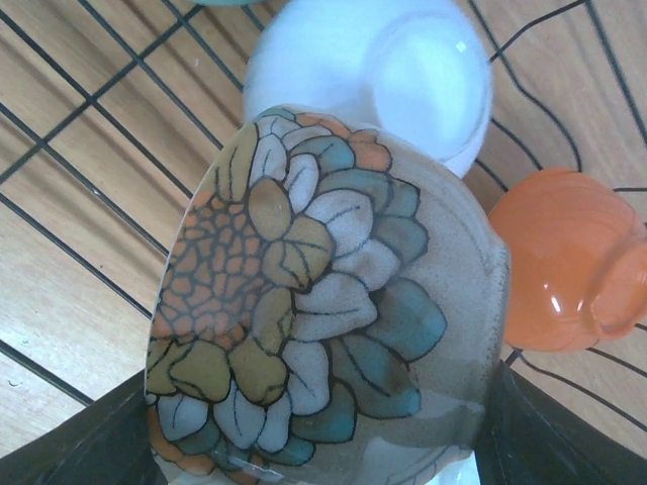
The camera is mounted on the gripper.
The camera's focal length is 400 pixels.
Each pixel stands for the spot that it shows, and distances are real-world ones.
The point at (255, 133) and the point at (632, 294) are 8.8 in apart.
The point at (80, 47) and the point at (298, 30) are 4.1 in apart.
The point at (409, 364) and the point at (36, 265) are 7.5 in apart.
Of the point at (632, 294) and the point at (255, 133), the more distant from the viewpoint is the point at (632, 294).
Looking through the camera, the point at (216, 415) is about 2.7 in away.
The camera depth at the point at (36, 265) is 7.4 in.
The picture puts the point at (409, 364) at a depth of 2.8 in.
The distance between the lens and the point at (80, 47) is 7.0 in.
